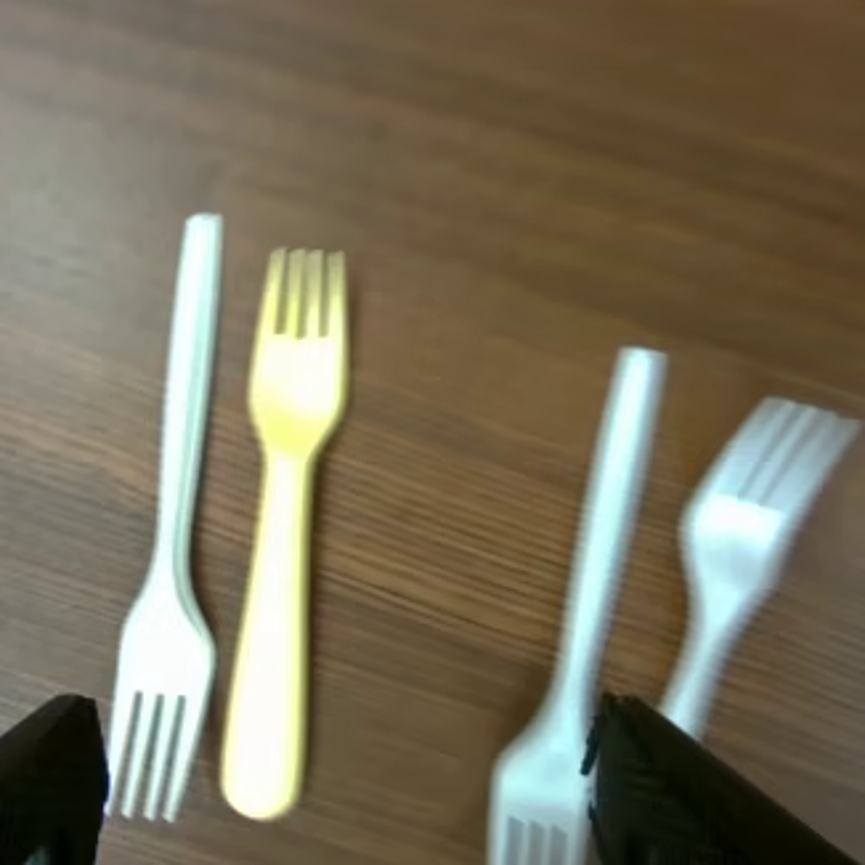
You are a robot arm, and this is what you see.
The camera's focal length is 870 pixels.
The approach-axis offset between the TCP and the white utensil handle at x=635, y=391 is 15.7 cm.
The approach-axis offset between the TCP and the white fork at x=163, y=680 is 12.1 cm.
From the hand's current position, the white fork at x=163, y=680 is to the left.
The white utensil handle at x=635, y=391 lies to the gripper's right.
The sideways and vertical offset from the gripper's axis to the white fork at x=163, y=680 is 5.6 cm to the left and 10.2 cm down.
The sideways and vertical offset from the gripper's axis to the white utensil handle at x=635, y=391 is 8.0 cm to the right and 2.6 cm down.
